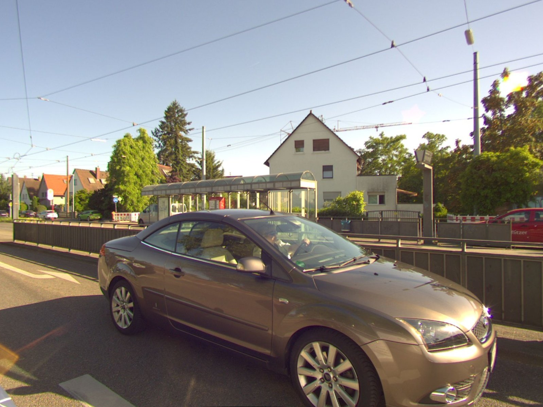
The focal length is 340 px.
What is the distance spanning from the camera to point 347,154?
3592cm

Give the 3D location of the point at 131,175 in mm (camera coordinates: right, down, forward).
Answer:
(-18156, -3508, 42573)

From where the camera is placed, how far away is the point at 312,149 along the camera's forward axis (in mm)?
36742

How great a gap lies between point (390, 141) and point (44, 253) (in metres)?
52.7

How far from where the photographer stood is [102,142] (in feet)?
117

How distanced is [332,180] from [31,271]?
103 feet

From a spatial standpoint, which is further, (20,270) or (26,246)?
(26,246)

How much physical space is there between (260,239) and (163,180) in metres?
52.8

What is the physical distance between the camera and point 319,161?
36538mm

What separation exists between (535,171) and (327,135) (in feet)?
63.9

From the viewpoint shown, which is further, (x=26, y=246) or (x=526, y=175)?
(x=526, y=175)

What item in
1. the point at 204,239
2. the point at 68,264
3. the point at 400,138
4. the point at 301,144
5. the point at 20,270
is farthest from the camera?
the point at 400,138

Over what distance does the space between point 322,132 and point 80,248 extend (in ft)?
98.9

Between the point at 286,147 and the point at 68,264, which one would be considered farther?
the point at 286,147

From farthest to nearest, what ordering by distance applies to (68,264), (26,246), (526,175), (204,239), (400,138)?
(400,138) > (526,175) > (26,246) > (68,264) > (204,239)

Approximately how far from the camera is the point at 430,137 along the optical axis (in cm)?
4410

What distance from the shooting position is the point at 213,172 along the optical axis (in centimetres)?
6424

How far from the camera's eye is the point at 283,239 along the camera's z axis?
12.9ft

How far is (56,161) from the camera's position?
26.1 m

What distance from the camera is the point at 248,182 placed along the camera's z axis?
16765 millimetres

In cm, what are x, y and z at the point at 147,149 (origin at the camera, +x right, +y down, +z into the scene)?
(-1803, -775, 4812)

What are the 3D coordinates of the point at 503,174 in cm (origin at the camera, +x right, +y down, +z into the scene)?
(1248, -155, 1937)

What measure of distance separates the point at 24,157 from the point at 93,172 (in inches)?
2162
